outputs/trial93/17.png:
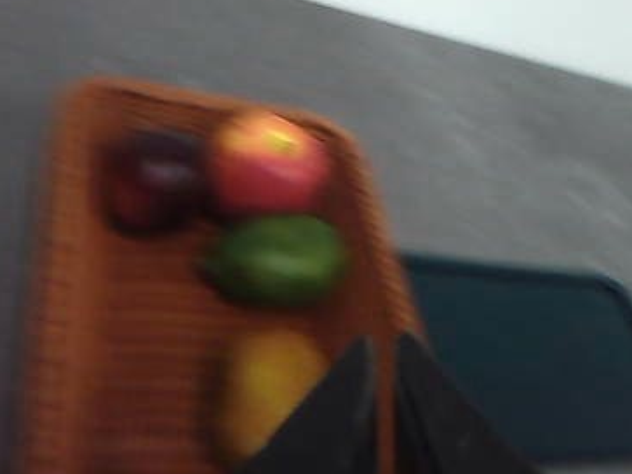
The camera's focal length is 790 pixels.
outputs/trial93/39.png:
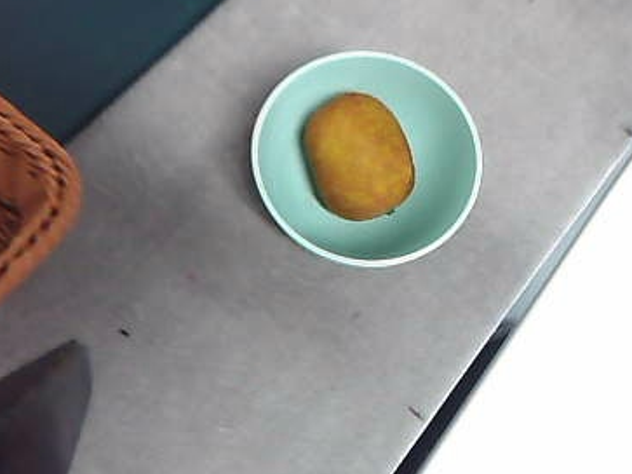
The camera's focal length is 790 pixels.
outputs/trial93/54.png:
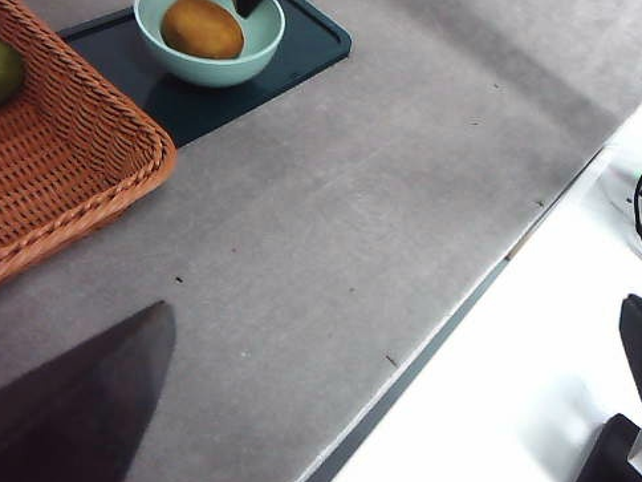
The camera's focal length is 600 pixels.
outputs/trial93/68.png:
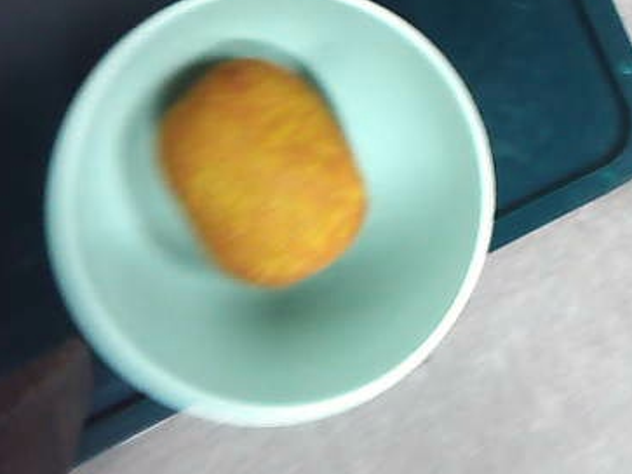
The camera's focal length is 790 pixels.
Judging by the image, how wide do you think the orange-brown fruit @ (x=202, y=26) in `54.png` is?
7.0 cm.

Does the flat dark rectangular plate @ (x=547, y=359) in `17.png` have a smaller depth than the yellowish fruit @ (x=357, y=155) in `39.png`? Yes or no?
No.

